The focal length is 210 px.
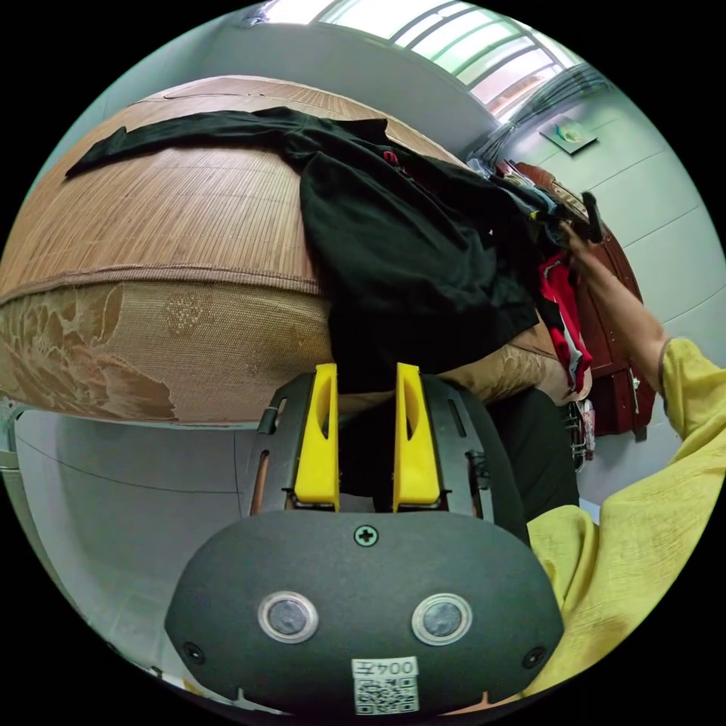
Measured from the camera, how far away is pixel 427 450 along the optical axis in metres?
0.076

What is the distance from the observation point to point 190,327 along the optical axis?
14.7 centimetres

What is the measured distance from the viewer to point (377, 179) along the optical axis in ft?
1.033

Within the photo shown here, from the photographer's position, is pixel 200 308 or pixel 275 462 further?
pixel 200 308

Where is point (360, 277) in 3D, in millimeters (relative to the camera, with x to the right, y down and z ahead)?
(-5, -89, 198)

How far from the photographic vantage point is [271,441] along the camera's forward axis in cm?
7.7

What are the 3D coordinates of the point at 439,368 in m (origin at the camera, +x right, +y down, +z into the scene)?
(0.099, -0.001, 0.279)

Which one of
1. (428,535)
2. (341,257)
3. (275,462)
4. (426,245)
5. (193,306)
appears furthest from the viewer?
(426,245)

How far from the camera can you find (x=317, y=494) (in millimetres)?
62

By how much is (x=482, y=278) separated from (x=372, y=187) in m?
0.242

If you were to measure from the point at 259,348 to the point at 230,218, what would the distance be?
15.2 cm

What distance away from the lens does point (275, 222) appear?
19.4 centimetres

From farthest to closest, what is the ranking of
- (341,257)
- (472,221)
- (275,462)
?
(472,221) → (341,257) → (275,462)

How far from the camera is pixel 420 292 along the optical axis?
227mm

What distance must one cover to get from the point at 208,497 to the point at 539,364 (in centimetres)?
116.6

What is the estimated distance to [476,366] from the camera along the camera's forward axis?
13.16 inches

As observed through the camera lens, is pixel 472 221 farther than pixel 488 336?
Yes

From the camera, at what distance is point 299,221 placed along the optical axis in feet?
0.691

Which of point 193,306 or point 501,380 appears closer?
point 193,306

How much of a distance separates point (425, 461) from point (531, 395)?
0.575 metres

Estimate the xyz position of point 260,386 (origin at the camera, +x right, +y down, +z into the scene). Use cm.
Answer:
(-11.0, 1.8, 20.7)

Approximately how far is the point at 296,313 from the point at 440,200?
498mm

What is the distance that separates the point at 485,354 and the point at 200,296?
0.394m
